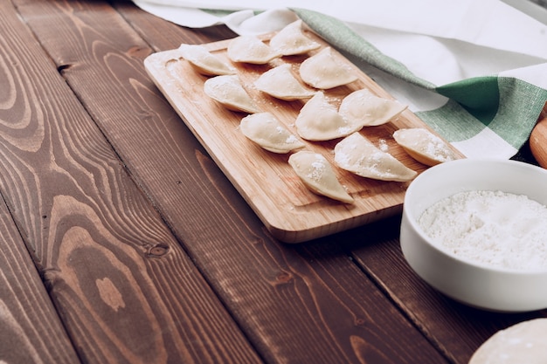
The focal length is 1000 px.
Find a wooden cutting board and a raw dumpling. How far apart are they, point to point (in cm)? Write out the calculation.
Wooden cutting board: pixel (273, 168), depth ≈ 96.0 cm
Raw dumpling: pixel (370, 160), depth ≈ 94.8 cm
Offset in the image plane ≈ 9.1 cm
Depth offset = 96.0 - 94.8 = 1.2 cm
Distance = √(offset in the image plane² + depth offset²) = √(9.1² + 1.2²) = 9.2 cm
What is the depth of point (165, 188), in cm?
95.0
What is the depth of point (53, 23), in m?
1.27
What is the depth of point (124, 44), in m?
1.22
